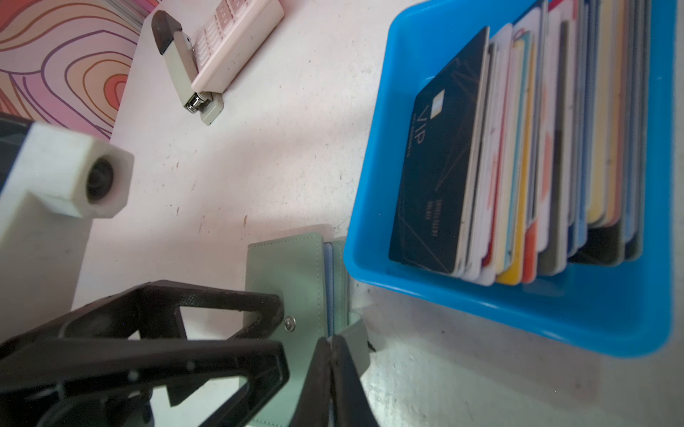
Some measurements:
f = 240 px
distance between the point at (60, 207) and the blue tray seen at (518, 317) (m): 0.168
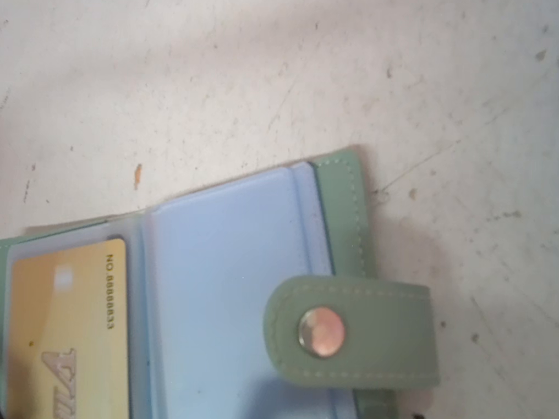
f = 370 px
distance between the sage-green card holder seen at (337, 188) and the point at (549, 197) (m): 0.053
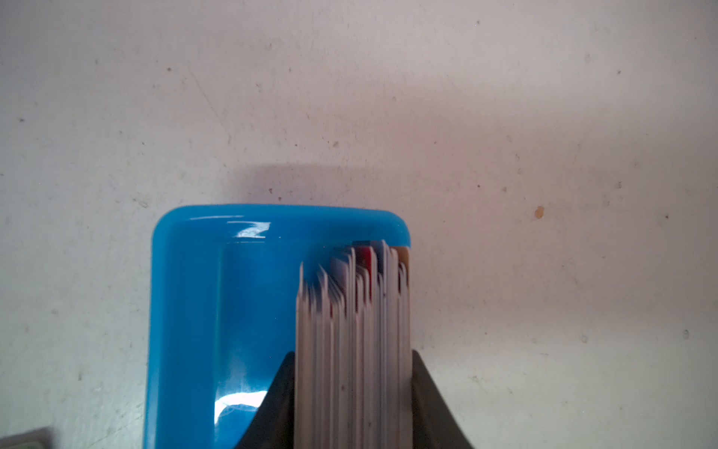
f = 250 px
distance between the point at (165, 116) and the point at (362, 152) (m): 0.105
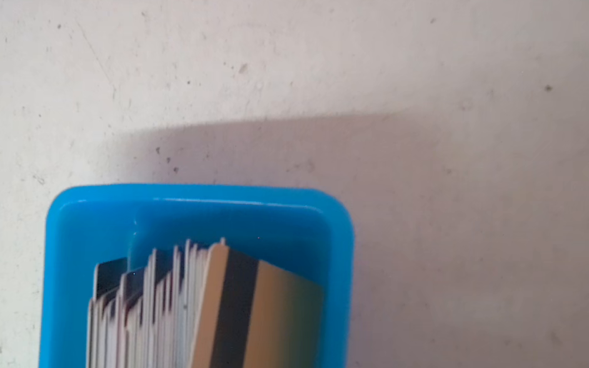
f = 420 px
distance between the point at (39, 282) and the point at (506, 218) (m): 0.174
